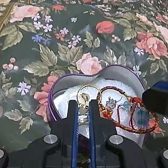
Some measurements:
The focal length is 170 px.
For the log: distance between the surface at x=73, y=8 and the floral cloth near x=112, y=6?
10.7 centimetres
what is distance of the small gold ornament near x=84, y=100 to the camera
16.5 centimetres
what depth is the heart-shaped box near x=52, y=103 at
15.0 centimetres
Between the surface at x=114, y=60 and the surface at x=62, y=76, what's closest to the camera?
the surface at x=62, y=76
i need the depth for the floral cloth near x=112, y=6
33.1 centimetres
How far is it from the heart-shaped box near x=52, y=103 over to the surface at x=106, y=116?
5.0 centimetres
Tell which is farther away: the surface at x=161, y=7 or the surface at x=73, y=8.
the surface at x=161, y=7
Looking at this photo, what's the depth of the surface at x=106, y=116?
15.9 centimetres
